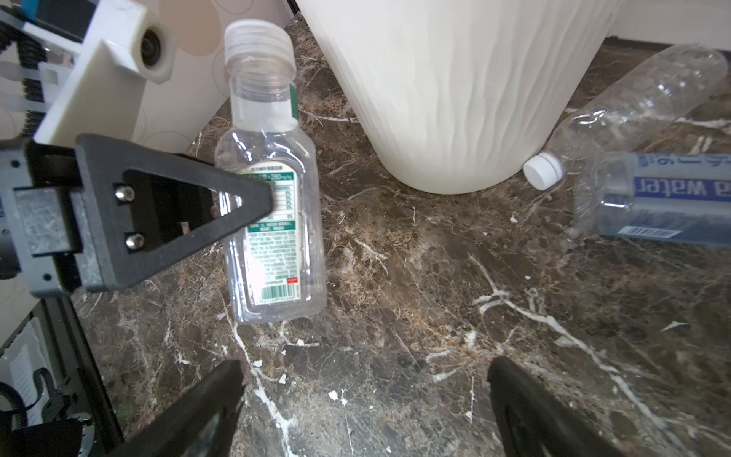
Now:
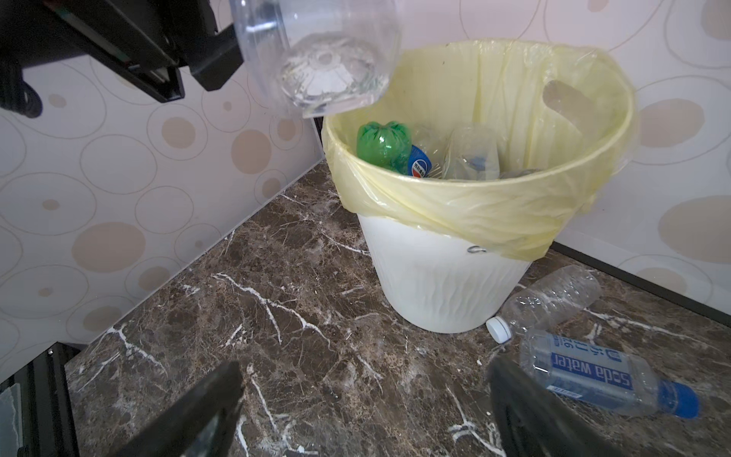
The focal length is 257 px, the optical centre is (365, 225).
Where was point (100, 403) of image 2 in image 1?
[106, 324]
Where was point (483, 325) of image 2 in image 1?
[519, 172]
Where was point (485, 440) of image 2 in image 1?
[523, 308]
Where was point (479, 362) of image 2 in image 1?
[513, 220]
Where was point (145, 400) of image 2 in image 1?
[143, 316]
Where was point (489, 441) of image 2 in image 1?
[529, 309]
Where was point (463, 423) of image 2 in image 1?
[492, 293]
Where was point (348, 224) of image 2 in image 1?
[329, 90]
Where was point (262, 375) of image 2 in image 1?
hidden
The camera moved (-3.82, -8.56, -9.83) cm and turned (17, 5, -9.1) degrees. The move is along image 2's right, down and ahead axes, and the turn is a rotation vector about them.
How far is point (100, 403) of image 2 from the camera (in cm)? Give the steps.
Same point in image 1: (106, 324)
Lens distortion: small, but non-square pixels can throw off triangulation
Depth: about 41.4 cm
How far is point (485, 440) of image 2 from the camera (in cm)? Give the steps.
Same point in image 1: (523, 308)
Lens distortion: small, but non-square pixels can throw off triangulation
Depth: about 31.2 cm
